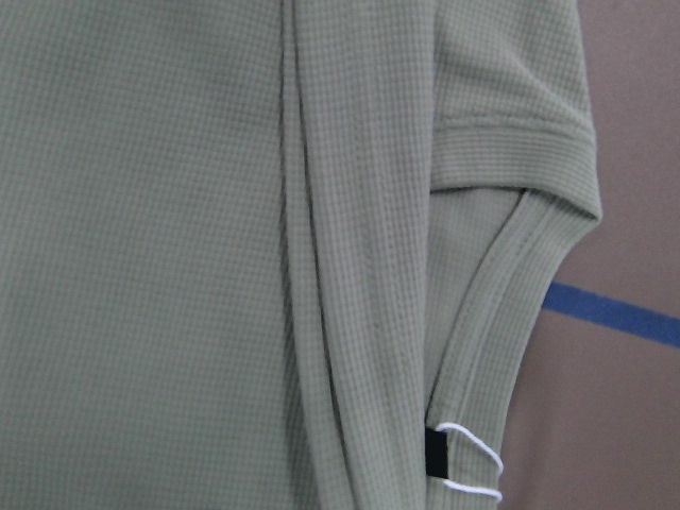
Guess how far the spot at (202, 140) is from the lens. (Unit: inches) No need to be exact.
Approximately 6 in.

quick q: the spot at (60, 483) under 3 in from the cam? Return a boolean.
False

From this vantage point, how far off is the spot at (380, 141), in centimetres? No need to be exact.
Approximately 15 cm.

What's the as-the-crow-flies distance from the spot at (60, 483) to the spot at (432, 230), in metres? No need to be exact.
Approximately 0.13 m.

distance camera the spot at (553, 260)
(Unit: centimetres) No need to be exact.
Approximately 16 cm.

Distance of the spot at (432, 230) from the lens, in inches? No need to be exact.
Approximately 6 in.

